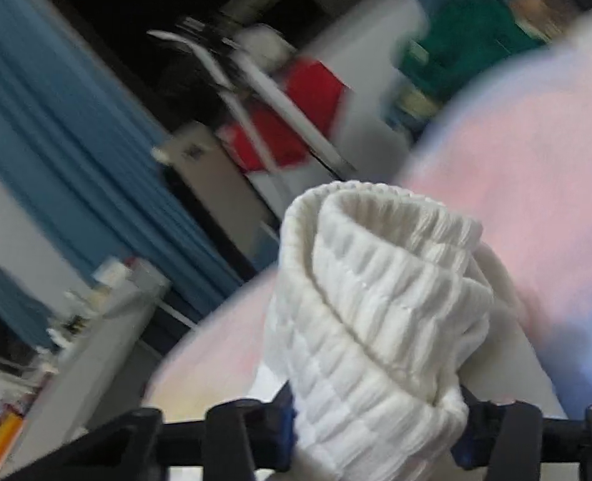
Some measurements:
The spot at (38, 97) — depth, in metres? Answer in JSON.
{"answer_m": 2.056}
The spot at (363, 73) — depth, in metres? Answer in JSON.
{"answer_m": 1.721}
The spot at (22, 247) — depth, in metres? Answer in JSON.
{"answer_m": 2.248}
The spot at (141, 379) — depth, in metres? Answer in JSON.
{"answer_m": 2.236}
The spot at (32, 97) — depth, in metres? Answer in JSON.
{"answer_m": 2.045}
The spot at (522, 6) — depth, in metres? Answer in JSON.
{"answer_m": 1.252}
